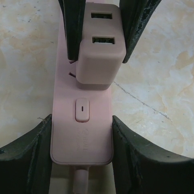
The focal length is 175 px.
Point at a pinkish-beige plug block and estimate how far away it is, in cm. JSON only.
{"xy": [98, 56], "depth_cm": 9.7}
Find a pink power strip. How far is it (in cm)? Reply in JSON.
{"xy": [81, 137], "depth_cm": 11.9}
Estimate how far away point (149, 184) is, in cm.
6.0
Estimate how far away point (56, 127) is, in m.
0.121
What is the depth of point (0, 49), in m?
0.185
